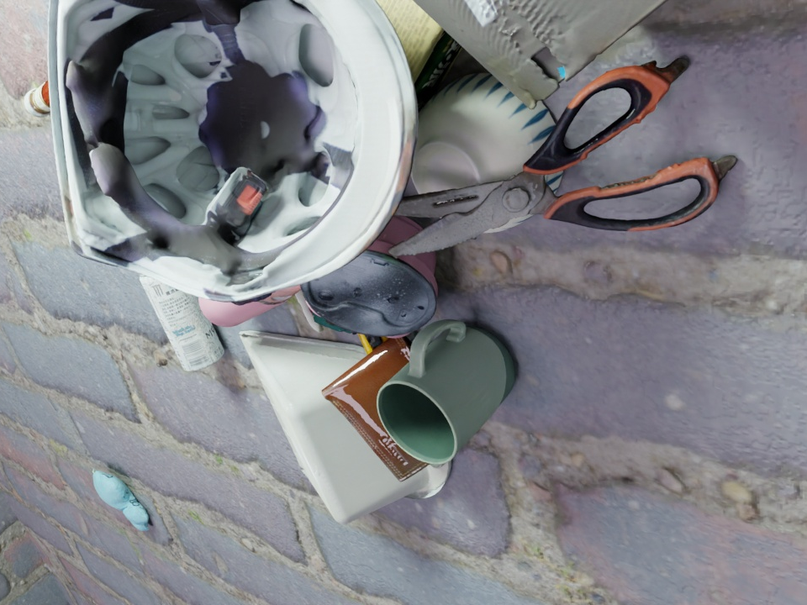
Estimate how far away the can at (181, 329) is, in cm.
97.9
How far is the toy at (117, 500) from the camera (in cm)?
157.9
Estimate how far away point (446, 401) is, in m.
0.623
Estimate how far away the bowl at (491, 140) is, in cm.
56.0
